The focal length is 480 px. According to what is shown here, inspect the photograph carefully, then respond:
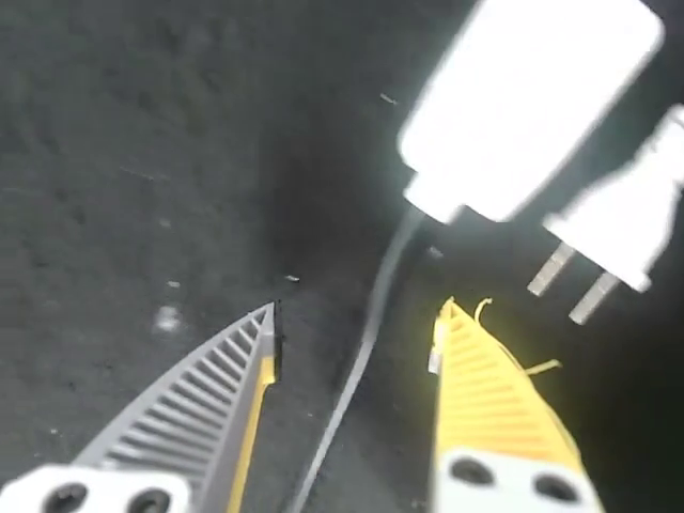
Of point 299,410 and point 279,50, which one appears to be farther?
point 299,410

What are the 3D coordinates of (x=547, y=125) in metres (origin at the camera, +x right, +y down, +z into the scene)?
(0.050, -0.028, 0.112)

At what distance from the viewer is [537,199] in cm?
13.1

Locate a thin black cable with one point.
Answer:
[363, 353]

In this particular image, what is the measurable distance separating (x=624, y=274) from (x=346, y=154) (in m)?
0.082

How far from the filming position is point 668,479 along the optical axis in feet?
0.473

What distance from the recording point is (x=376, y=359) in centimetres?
14.7

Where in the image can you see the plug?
[631,219]

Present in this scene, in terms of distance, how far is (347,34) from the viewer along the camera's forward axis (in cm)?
12.7

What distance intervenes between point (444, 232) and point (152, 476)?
0.094 meters

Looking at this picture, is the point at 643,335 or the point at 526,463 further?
the point at 643,335

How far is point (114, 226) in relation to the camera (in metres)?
0.148

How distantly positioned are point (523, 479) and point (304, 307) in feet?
0.276

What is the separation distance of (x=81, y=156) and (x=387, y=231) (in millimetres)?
92

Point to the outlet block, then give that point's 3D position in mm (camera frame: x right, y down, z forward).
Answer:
[529,102], at (45, -33, 111)

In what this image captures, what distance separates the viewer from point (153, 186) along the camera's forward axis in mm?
143

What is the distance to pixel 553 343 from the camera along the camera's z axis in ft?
0.457

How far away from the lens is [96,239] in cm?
14.9

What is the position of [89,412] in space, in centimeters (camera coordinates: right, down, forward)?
(-8.1, 5.5, 16.4)
